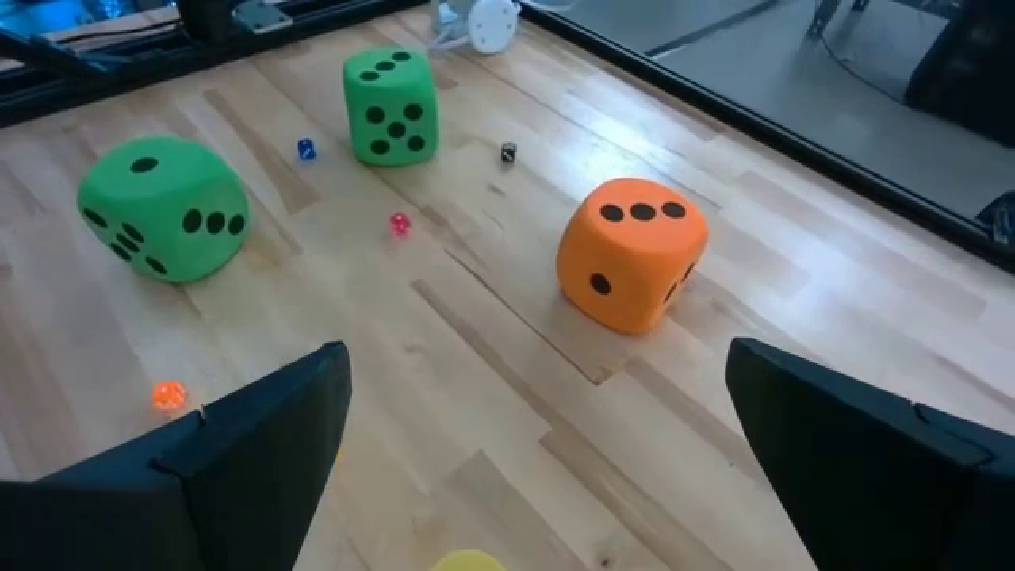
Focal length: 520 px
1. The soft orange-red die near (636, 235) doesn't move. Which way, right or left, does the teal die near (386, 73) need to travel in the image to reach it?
right
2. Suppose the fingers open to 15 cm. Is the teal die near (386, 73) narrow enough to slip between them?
Yes.
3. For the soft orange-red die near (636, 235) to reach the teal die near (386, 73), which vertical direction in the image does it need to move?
up
